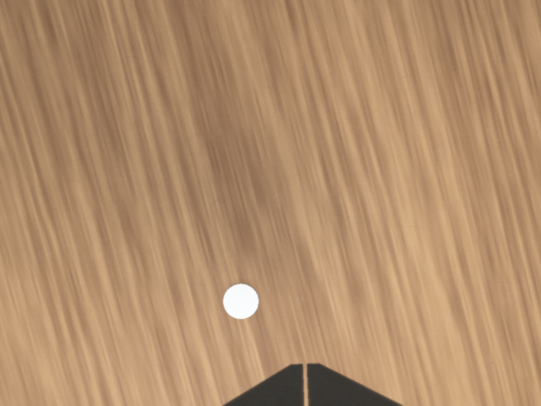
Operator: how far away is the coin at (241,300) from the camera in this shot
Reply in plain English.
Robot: The camera depth at the coin at (241,300) is 0.239 m.
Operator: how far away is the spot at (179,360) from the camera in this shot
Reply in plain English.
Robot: The camera depth at the spot at (179,360) is 0.246 m.
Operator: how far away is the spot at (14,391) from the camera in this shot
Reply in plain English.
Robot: The camera depth at the spot at (14,391) is 0.257 m.
